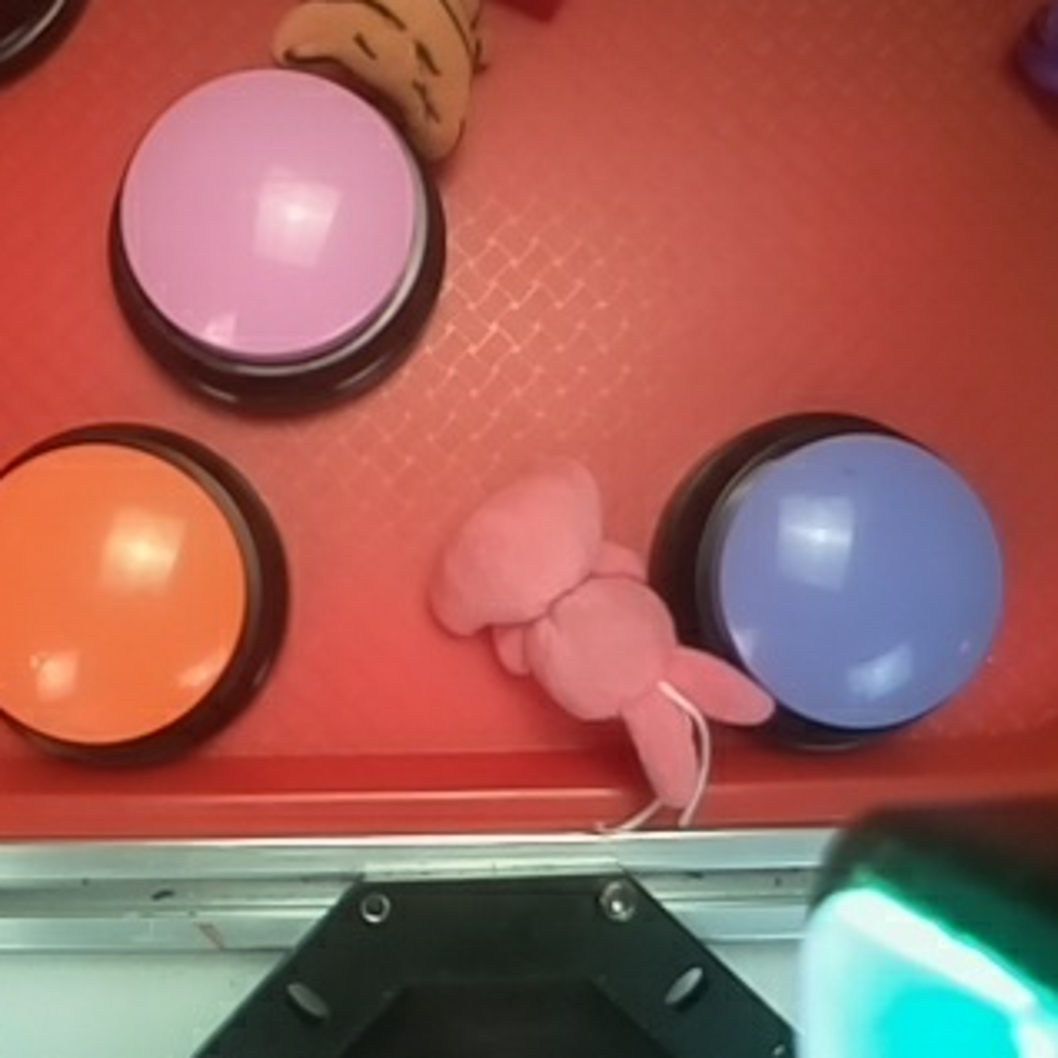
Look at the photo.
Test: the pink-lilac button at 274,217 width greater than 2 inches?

yes

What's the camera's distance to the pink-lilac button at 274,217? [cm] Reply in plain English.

The pink-lilac button at 274,217 sits 26.2 centimeters from the camera.

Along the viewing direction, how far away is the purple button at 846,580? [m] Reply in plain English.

In camera coordinates, the purple button at 846,580 has a depth of 0.260 meters.

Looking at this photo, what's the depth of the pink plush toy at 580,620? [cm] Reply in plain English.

From where the picture was taken, the pink plush toy at 580,620 is about 26.8 centimeters away.

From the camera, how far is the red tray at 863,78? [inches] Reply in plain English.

From where the picture was taken, the red tray at 863,78 is about 11.9 inches away.

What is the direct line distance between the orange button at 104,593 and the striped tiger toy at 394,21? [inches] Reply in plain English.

The direct distance between the orange button at 104,593 and the striped tiger toy at 394,21 works out to 6.2 inches.

